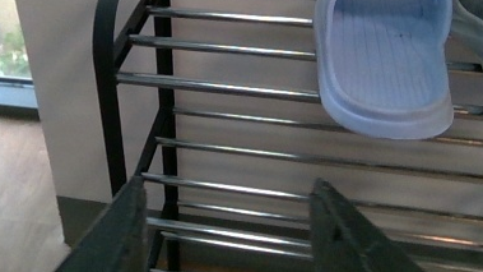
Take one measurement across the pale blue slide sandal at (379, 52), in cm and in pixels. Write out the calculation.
Physical span ≈ 8.5 cm
Opposite edges: (318, 53), (444, 51)
Span in pixels = sqrt((444 - 318)^2 + (53 - 51)^2) = 126 px
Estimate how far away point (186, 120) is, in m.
0.655
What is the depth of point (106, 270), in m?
0.071
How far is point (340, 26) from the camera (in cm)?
40.5
